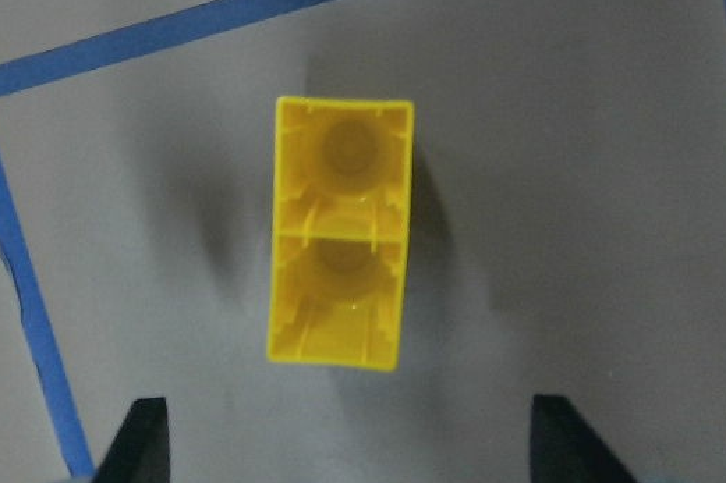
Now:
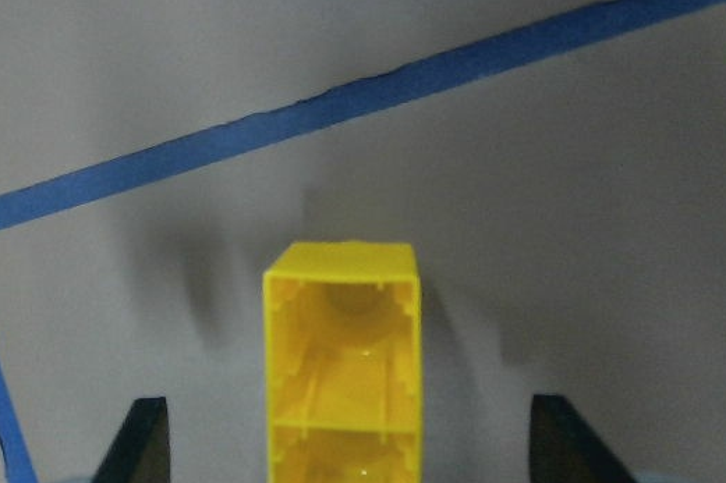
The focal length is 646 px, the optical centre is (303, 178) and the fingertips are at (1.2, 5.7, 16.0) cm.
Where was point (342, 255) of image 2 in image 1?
[344, 99]
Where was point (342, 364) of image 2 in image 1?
[338, 207]
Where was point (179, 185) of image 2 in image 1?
[192, 52]
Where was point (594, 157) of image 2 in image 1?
[574, 36]
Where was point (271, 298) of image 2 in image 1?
[282, 124]
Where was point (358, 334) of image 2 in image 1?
[352, 189]
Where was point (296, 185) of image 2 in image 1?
[301, 53]
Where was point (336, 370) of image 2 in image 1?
[332, 210]
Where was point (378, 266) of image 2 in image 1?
[377, 101]
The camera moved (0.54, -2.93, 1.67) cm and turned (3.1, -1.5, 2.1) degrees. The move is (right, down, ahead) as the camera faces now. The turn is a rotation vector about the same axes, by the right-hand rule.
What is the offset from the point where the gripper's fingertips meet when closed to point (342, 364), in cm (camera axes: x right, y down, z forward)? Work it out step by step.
In image 1: (338, 207)
Lens distortion: small
Corrected for the turn = (338, 207) rotated by (-3.1, 1.5, -2.1) degrees = (357, 241)
Disparity in y = 241 - 364 = -123 px
Pixels from centre = 241 - 178 = 63 px
Depth = (focal length · move down - pixels from centre · move ahead) / disparity = (646 · (-2.93) - 63 · 1.67) / (-123) = (-1892.78 - 105.21) / (-123) = -1997.99 / (-123) = 16.2 cm
Right of the camera = (x - centre x) · depth / focal length = (342 - 303) · 16.2 / 646 = 1.0 cm
Down from the camera = (y - centre y) · depth / focal length = (364 - 178) · 16.2 / 646 = 4.7 cm
Offset = (right, down, depth) - fingertips = (1.0, 4.7, 16.2) - (1.2, 5.7, 16.0) = (-0.2, -1.0, 0.2) cm
Between the fingers? maybe
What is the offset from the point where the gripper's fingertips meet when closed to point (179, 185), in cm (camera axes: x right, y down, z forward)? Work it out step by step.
In image 1: (192, 52)
Lens distortion: small
Corrected for the turn = (192, 52) rotated by (-3.1, 1.5, -2.1) degrees = (206, 92)
Disparity in y = 92 - 185 = -93 px
Pixels from centre = 92 - 178 = -86 px
Depth = (focal length · move down - pixels from centre · move ahead) / disparity = (646 · (-2.93) - (-86) · 1.67) / (-93) = (-1892.78 - (-143.62)) / (-93) = -1749.16 / (-93) = 18.8 cm
Right of the camera = (x - centre x) · depth / focal length = (179 - 303) · 18.8 / 646 = -3.6 cm
Down from the camera = (y - centre y) · depth / focal length = (185 - 178) · 18.8 / 646 = 0.2 cm
Offset = (right, down, depth) - fingertips = (-3.6, 0.2, 18.8) - (1.2, 5.7, 16.0) = (-4.8, -5.5, 2.8) cm
Between the fingers? no
